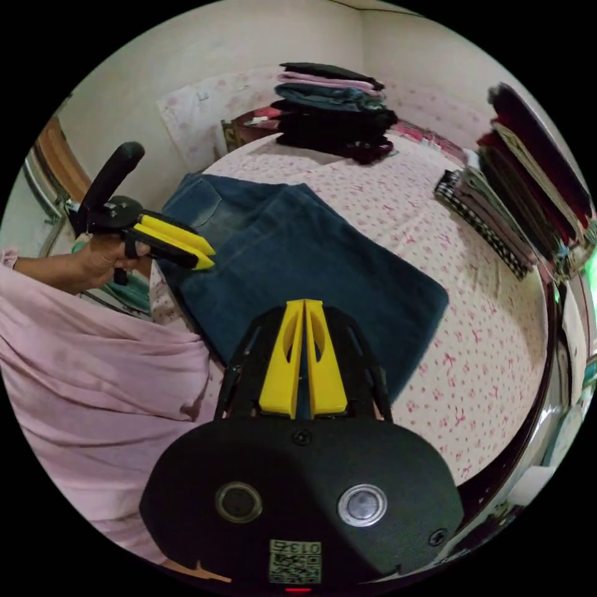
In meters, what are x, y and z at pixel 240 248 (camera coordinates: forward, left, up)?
(0.285, 0.099, 0.096)

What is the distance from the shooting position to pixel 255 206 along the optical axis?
1.086ft

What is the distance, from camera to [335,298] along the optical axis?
0.235m

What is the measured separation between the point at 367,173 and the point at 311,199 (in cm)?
27.8

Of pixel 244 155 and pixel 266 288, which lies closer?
pixel 266 288

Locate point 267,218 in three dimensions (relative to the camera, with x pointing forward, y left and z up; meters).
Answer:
(0.304, 0.057, 0.161)

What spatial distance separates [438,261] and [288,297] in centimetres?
30.6

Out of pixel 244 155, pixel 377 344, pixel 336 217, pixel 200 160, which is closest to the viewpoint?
pixel 377 344

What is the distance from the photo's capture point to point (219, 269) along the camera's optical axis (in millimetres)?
269

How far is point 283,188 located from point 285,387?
0.364 metres

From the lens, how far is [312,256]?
26.6cm

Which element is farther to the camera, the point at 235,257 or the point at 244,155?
the point at 244,155

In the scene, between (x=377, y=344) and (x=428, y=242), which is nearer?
(x=377, y=344)

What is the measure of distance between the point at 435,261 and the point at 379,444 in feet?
1.194

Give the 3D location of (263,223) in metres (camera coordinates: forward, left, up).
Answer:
(0.301, 0.063, 0.150)

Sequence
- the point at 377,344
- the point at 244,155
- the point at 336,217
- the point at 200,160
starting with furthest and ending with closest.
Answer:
the point at 200,160, the point at 244,155, the point at 336,217, the point at 377,344

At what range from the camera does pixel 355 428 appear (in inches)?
1.79

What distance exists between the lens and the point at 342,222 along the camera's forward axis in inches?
11.06

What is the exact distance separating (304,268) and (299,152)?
52.0 centimetres

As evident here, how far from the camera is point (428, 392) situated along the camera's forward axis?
0.630 feet

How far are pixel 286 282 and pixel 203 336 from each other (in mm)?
149

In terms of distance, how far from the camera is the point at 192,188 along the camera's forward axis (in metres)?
0.364

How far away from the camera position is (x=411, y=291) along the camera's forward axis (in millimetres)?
221
